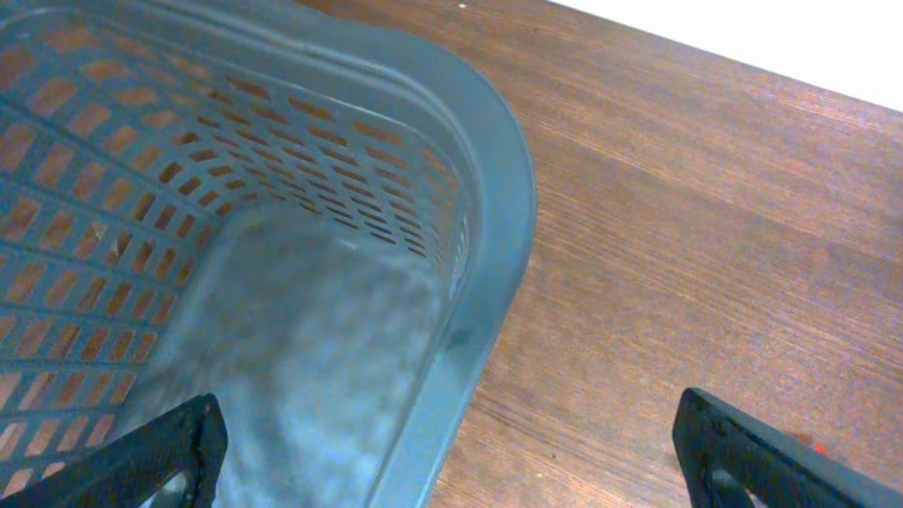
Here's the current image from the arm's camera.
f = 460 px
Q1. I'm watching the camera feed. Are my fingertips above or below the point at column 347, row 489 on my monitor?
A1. above

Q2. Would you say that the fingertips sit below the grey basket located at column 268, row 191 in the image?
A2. yes

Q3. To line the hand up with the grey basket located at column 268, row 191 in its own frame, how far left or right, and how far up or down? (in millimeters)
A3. 163 millimetres to the left, 55 millimetres down

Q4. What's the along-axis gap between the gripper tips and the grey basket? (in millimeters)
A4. approx. 318 millimetres

